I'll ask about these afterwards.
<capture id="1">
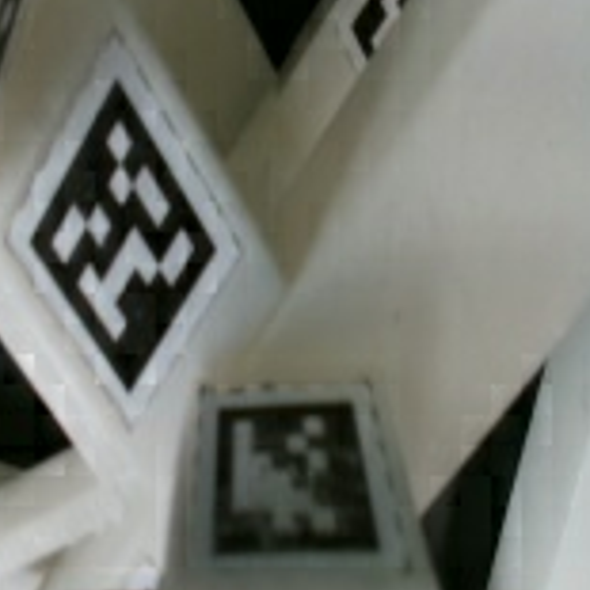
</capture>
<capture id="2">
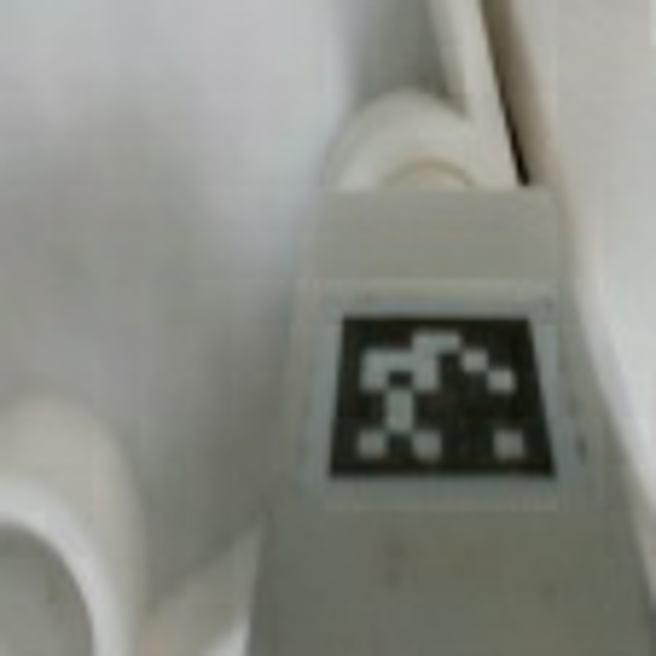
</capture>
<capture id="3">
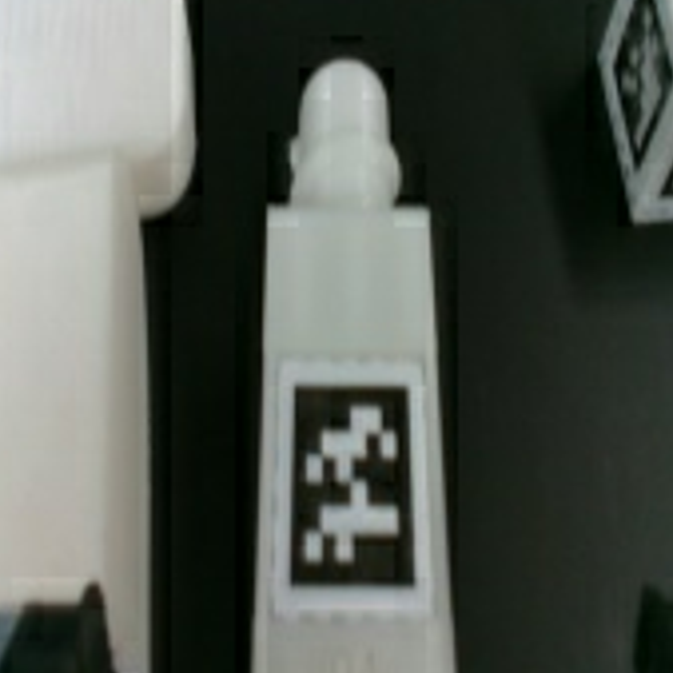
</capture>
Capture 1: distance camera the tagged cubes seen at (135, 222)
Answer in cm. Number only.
8.7
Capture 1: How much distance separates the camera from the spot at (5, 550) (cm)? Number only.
10.6
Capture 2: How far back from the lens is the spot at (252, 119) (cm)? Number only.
15.4
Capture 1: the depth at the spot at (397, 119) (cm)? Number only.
8.5
